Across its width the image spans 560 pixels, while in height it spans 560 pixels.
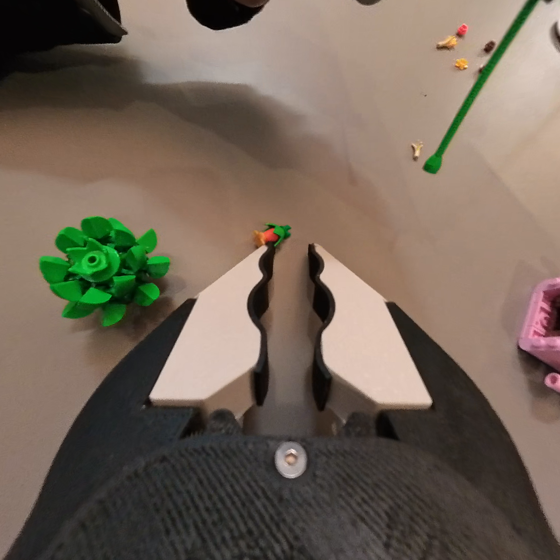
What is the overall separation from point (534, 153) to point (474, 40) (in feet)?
0.378

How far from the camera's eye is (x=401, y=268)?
16.2 centimetres

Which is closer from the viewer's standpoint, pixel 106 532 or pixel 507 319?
pixel 106 532

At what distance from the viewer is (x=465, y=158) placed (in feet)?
0.612

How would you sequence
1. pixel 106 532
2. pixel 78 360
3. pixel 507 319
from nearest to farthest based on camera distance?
1. pixel 106 532
2. pixel 78 360
3. pixel 507 319

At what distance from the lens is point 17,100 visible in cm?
16.9

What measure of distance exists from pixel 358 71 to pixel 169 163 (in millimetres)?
158

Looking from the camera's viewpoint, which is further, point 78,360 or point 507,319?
point 507,319

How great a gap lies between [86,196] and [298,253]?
124 mm

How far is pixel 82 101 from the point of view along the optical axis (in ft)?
0.567

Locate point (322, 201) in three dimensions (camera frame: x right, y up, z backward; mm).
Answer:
(27, 50, -169)

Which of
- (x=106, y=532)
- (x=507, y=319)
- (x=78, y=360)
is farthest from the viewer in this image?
(x=507, y=319)

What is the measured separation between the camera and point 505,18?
0.228 m

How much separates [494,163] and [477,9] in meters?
0.166

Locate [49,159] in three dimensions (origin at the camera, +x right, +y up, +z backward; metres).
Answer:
(-0.133, 0.070, -0.162)

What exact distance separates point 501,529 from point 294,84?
23.3cm

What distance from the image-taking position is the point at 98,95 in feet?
0.574

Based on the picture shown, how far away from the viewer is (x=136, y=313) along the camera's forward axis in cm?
14.5

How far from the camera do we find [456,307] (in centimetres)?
15.8

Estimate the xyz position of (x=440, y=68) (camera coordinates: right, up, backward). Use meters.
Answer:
(0.129, 0.170, -0.206)

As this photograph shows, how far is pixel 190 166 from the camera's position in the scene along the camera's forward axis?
0.168m

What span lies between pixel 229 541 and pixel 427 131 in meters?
0.238
